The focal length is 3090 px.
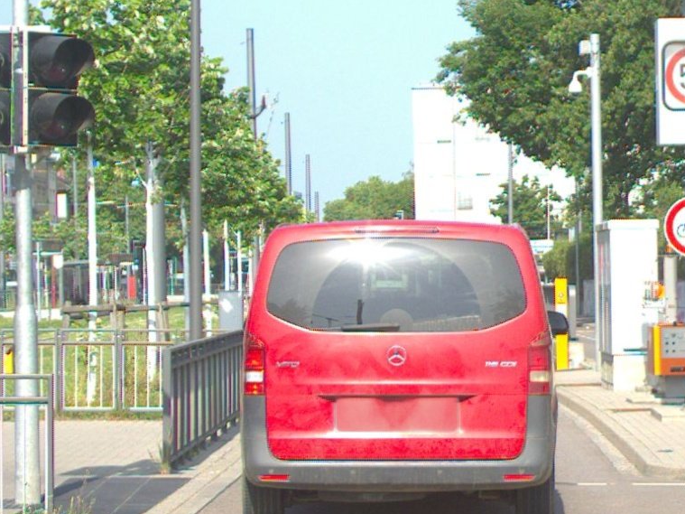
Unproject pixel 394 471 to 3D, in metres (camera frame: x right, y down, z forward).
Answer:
(0.29, 1.20, 17.36)

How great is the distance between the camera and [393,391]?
56.9 feet

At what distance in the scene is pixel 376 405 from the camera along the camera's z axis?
17.3 m

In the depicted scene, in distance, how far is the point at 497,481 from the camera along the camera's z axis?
1726 cm

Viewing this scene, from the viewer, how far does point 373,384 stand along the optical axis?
56.9 feet

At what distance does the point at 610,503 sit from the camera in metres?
20.7

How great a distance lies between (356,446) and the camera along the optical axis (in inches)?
683

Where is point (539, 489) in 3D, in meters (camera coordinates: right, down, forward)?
(1.10, 1.29, 17.27)

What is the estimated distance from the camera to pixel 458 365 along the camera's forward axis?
56.9 feet

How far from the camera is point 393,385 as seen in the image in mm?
17356

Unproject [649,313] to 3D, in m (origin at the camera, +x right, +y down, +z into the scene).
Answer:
(3.88, 0.71, 39.03)

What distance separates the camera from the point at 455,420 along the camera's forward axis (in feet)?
57.3
